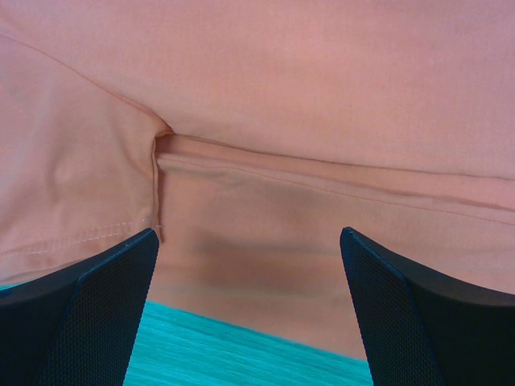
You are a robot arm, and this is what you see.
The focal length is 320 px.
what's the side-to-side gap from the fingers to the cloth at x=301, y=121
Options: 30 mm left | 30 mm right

30 mm right

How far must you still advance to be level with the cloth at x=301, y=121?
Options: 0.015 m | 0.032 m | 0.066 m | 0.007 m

0.066 m

